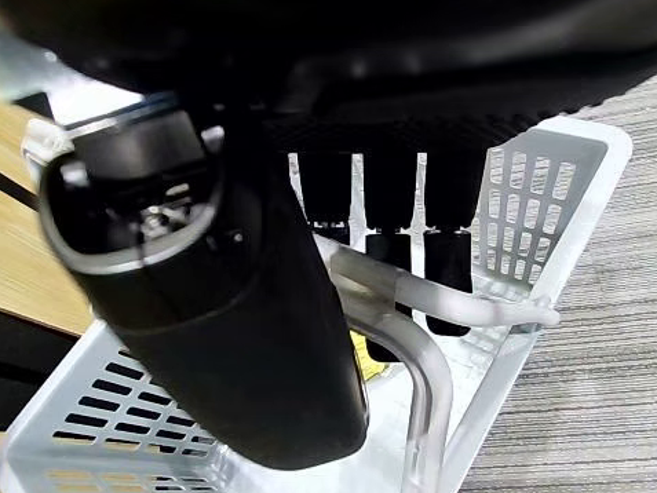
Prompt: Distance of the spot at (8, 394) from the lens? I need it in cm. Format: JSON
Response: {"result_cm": 38.4}

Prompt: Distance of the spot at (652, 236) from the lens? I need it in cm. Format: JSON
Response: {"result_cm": 57.8}

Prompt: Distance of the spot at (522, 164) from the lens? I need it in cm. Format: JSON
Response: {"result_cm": 27.5}

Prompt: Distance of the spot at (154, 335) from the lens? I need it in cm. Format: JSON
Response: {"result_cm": 6.3}

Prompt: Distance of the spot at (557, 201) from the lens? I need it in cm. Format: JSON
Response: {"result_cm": 27.0}

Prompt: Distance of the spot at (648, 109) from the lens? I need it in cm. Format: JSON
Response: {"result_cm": 67.6}

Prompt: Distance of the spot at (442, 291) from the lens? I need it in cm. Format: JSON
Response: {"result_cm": 10.6}

